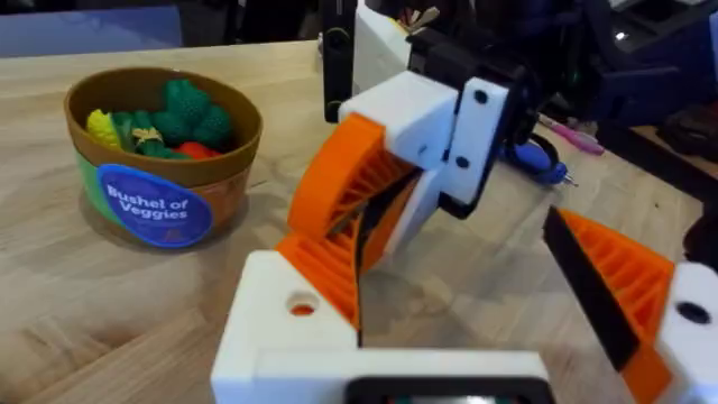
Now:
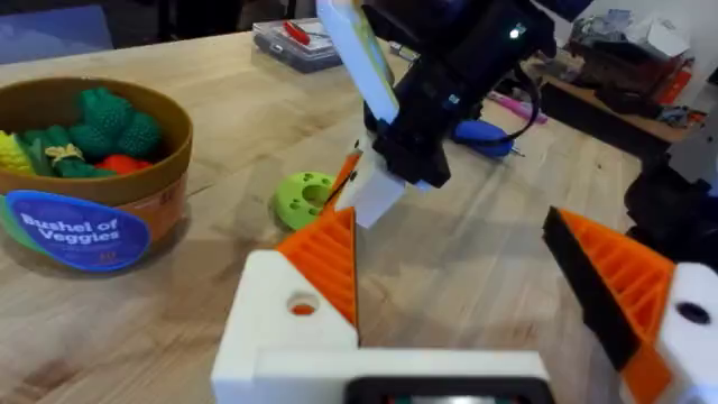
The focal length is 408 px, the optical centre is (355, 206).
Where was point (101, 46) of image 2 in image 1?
[174, 44]
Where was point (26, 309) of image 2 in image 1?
[99, 272]
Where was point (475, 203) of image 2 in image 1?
[522, 227]
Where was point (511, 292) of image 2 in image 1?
[552, 320]
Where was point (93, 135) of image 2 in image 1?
[174, 122]
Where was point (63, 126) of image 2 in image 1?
[148, 111]
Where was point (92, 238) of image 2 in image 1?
[163, 215]
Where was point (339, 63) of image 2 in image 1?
hidden
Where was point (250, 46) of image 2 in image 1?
[315, 54]
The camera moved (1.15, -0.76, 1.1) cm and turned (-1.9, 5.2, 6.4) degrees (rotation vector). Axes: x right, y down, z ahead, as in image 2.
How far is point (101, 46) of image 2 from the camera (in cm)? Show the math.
In image 1: (174, 44)
Lens distortion: small
Without the rotation = (174, 44) rotated by (1.9, -5.2, -6.4) degrees = (106, 45)
Shift in x = 106 - 101 = 5 px, too small to triangulate
Estimated depth ≈ 146.7 cm
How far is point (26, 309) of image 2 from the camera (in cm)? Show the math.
In image 1: (99, 272)
Lens distortion: small
Without the rotation = (99, 272) rotated by (1.9, -5.2, -6.4) degrees = (55, 294)
Shift in x = 55 - 26 = 29 px
Pixels from centre = 55 - 355 = -300 px
Depth = (focal length * move right - pixels from centre * move ahead) / shift = (408 * 1.15 - (-300) * 1.1) / 29 = (469.2 - (-330)) / 29 = 799.2 / 29 = 27.6 cm
